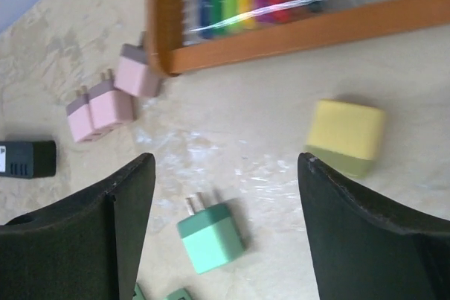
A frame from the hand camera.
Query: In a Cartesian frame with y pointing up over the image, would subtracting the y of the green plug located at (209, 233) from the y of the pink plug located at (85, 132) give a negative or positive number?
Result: Positive.
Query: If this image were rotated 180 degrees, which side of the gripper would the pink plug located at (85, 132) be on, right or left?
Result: Right.
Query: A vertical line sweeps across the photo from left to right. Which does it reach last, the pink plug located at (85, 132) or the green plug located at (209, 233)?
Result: The green plug.
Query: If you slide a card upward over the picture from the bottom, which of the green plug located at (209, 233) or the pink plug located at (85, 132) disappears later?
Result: The pink plug.
